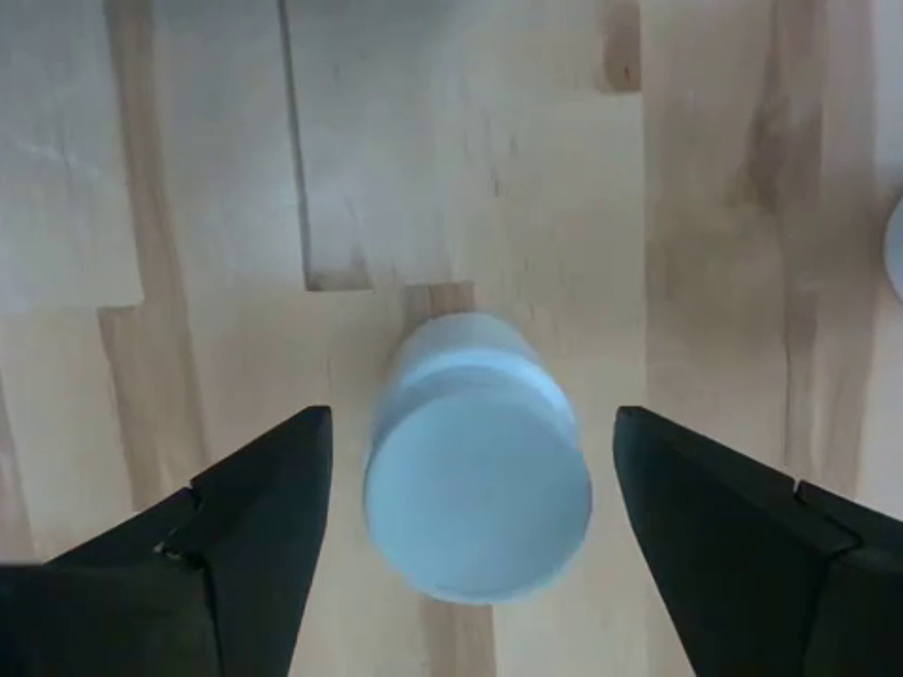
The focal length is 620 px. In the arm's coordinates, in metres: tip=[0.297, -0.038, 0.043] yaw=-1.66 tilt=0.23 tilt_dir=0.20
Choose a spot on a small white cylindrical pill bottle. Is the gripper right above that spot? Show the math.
Small white cylindrical pill bottle: at (476, 457)
Spot straight below the gripper: (486, 441)
Gap right in the picture ~ -0.002 m
Gap up in the picture ~ 0.003 m
Picture right, in the arm's axes = (cos(yaw), sin(yaw)) = (cos(-1.66), sin(-1.66)) = (-0.089, -0.996)
Picture up, in the arm's axes = (-sin(yaw), cos(yaw)) = (0.996, -0.089)
Move = gap right * picture right + gap up * picture up = -0.002 * (-0.089, -0.996) + 0.003 * (0.996, -0.089) = (0.003, 0.002) m
Target = tip + move = (0.297, -0.038) + (0.003, 0.002) = (0.300, -0.036) m
Distance to move = sqrt(0.003**2 + 0.002**2) = 0.004 m
Lined up (within 0.02 m)? 0.004 < 0.02, so yes
